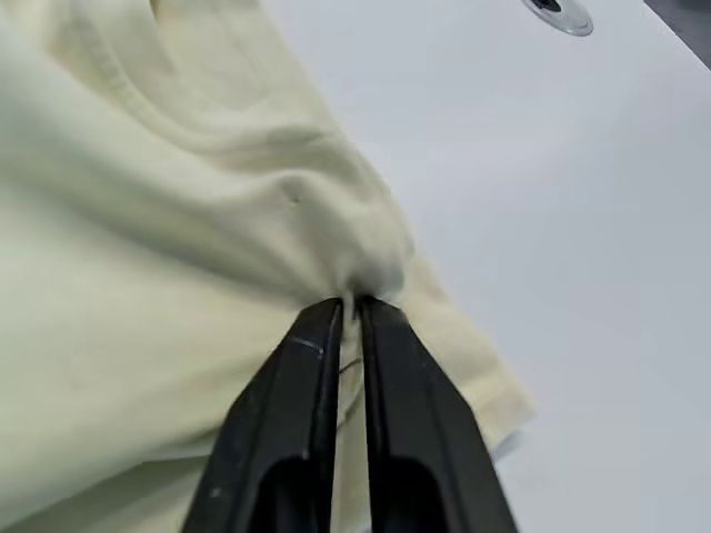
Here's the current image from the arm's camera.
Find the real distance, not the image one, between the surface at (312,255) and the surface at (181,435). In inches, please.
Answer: approximately 2.2 inches
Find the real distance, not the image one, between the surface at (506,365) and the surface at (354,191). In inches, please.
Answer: approximately 2.9 inches
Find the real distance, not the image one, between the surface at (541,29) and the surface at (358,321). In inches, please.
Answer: approximately 9.9 inches
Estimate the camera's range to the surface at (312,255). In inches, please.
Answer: approximately 3.9 inches
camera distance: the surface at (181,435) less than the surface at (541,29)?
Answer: yes
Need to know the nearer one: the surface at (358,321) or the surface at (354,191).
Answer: the surface at (358,321)
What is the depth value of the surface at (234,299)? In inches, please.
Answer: approximately 3.7 inches
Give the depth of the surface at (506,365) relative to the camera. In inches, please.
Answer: approximately 4.2 inches
